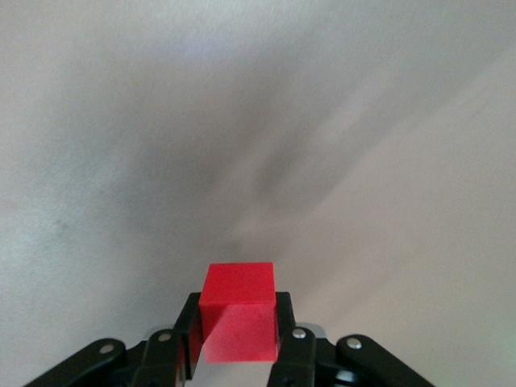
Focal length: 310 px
Judging by the image, how wide do you think the red cube at column 239, row 310 is?
about 3.4 cm
Checking: how far is the red cube at column 239, row 310 from my camera right now?
about 14.0 cm
